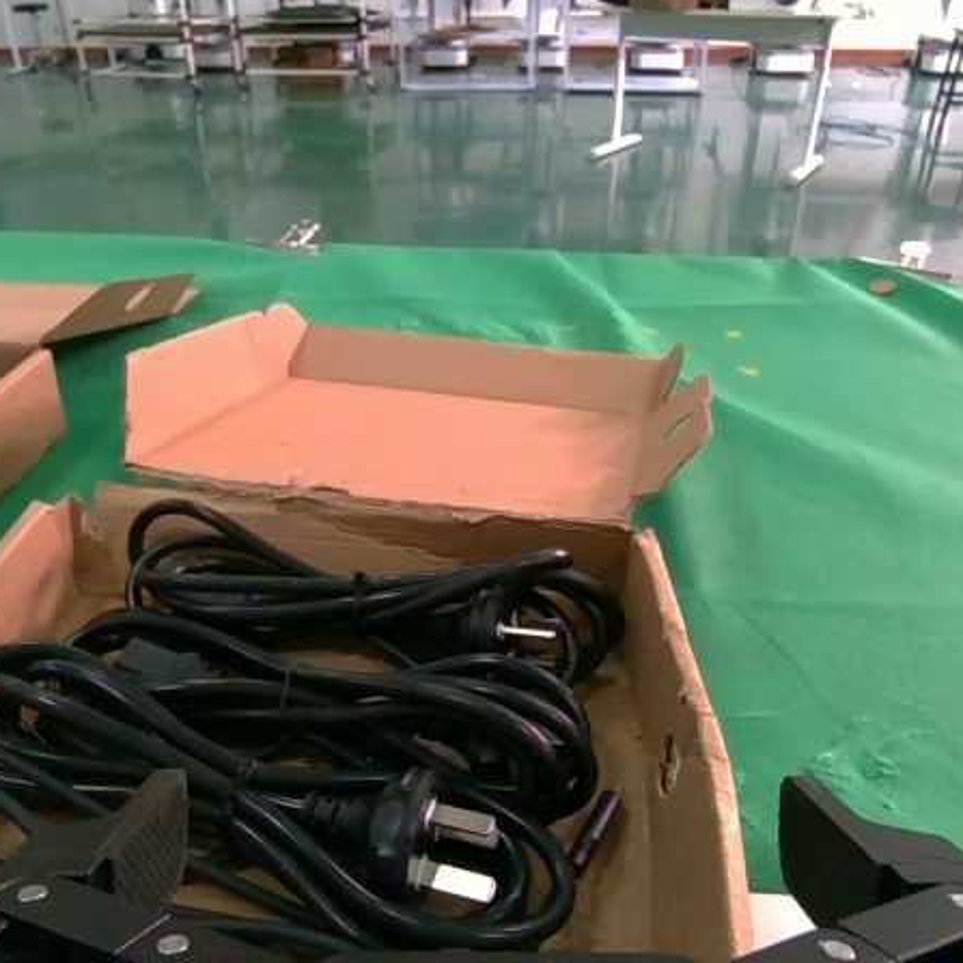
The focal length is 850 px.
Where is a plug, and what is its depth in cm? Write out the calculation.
Position in the image: (393, 828)
Edge pixels: (314, 830), (495, 838)
Apparent size = sqrt((495 - 314)^2 + (838 - 830)^2) = 181 px
True size ≈ 5.3 cm
Distance from the camera = focal length * true size / apparent size = 850 * 5.3 / 181 = 24.9 cm
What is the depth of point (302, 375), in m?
0.531
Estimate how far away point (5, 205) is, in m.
3.527
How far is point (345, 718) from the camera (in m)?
0.273
